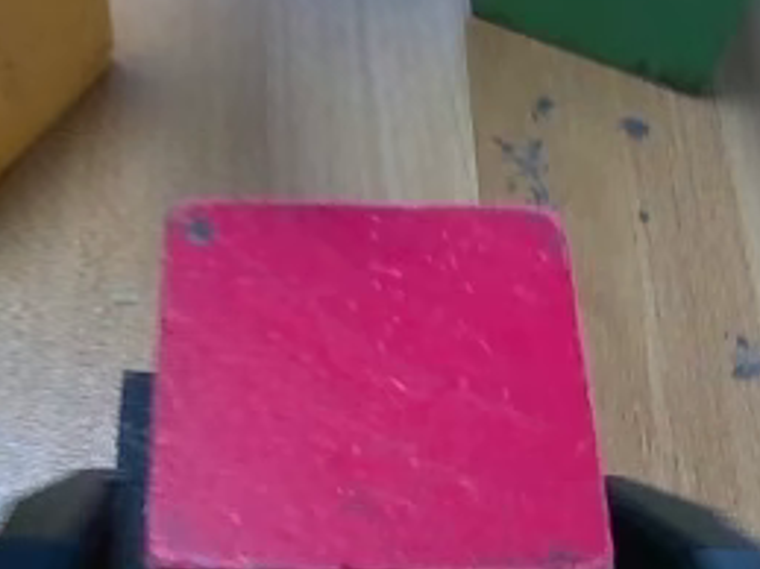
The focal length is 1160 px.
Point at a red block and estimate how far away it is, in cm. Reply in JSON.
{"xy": [380, 532], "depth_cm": 10.0}
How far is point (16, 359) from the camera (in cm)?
15.4
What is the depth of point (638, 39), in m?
0.176
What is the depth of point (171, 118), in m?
0.175
